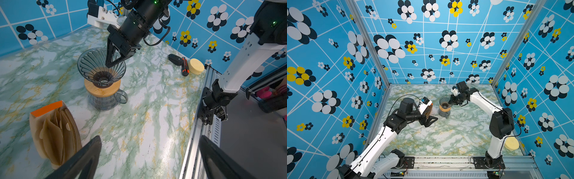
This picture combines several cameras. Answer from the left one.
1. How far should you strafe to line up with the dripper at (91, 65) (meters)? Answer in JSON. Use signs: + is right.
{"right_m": -0.155}
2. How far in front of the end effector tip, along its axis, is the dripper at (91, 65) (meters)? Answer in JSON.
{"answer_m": 0.206}
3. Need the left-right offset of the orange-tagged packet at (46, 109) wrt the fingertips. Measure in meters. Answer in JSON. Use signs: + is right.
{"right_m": -0.225}
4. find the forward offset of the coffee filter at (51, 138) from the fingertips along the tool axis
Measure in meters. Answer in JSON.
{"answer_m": 0.088}
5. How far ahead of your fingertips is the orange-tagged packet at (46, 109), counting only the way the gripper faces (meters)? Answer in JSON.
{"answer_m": 0.114}
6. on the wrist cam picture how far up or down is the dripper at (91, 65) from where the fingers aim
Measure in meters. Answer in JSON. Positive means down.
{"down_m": -0.006}
